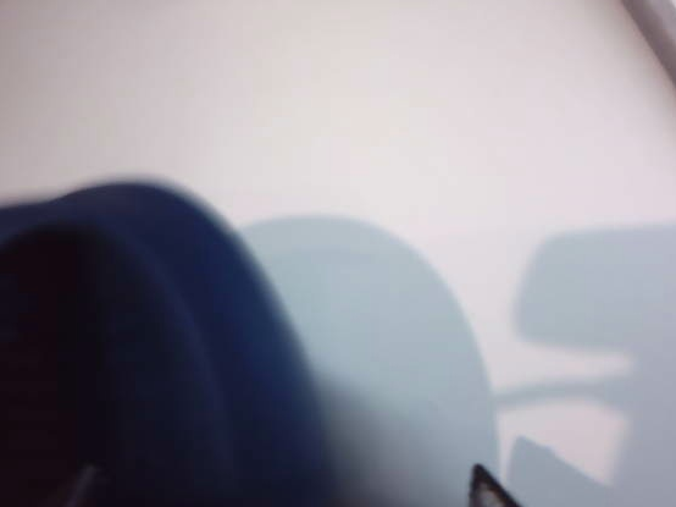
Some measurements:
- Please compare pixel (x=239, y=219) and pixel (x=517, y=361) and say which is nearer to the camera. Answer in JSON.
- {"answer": "pixel (x=517, y=361)"}
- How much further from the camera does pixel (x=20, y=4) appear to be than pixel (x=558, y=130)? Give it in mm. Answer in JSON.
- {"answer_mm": 421}
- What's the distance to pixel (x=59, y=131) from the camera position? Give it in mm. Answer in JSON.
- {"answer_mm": 370}
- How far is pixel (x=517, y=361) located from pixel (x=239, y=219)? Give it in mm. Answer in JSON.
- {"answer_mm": 119}
